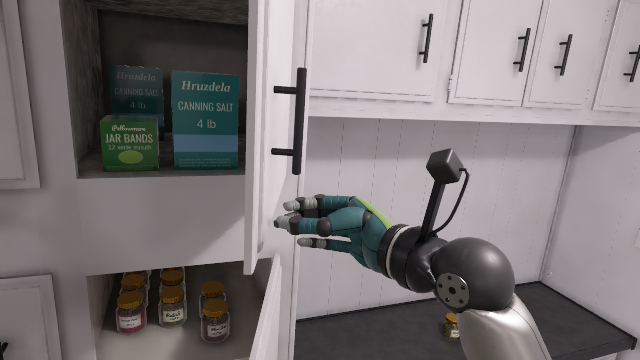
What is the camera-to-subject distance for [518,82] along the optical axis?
128.9cm

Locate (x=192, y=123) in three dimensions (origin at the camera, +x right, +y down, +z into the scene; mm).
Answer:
(-261, -116, 791)

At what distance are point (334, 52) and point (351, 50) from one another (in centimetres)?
5.1

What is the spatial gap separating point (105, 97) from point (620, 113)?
6.143 feet

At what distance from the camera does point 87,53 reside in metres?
0.95

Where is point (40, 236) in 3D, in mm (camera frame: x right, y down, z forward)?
(-513, 104, 708)

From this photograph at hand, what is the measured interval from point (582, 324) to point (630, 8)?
1326 millimetres

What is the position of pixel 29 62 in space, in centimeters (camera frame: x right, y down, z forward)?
(-47.6, -19.3, 63.3)

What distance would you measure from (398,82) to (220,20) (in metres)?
0.56

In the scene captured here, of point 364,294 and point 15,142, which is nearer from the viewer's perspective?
point 15,142

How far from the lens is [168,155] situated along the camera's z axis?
0.93 metres

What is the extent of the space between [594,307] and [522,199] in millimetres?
601

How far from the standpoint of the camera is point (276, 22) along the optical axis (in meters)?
0.45

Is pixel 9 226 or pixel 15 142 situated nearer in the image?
pixel 15 142

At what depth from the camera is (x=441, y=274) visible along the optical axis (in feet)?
1.12

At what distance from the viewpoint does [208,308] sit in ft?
3.25

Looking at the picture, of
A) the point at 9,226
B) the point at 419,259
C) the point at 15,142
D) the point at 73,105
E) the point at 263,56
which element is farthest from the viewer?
the point at 73,105

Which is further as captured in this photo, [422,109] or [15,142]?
[422,109]

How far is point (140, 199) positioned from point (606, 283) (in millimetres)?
2017

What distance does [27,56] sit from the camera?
630mm

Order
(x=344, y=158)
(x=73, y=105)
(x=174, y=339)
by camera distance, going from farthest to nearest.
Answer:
(x=344, y=158)
(x=174, y=339)
(x=73, y=105)

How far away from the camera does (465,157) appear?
5.612ft

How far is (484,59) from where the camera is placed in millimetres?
1218
